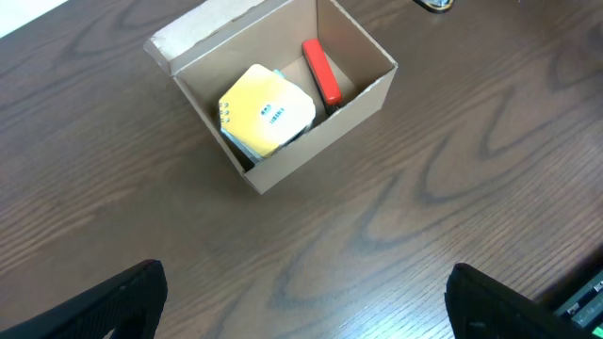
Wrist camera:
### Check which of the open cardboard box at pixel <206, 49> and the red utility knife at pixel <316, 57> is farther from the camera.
the red utility knife

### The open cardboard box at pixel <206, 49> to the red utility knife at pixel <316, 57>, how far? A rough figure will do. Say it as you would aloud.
one hundred thirty-six millimetres

